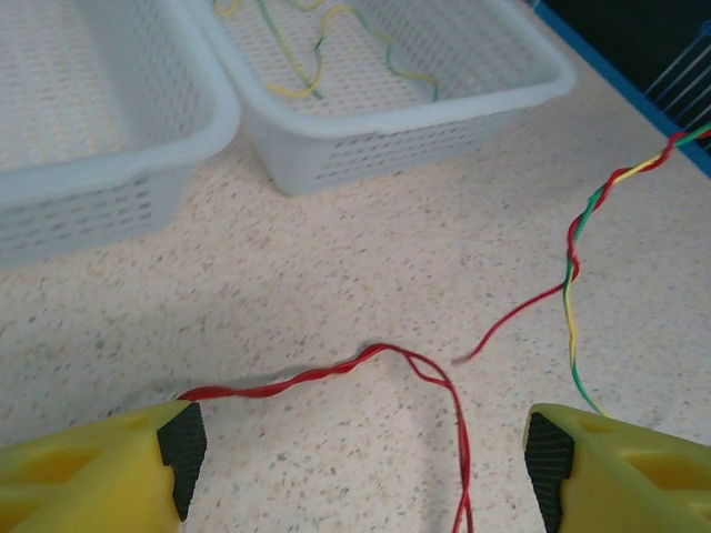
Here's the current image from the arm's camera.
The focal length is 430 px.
viewer distance to pixel (252, 399) (centimetres):
24.4
pixel (223, 292) range from camera (centimetres):
27.3
farther item, pixel (411, 259) vs pixel (247, 451):
pixel (411, 259)
pixel (60, 245) depth (centimetres):
24.0
lens-to-pixel (378, 428) distance (centimetres):
25.4
d(pixel (247, 451), pixel (239, 496)) (centimetres):
2.2
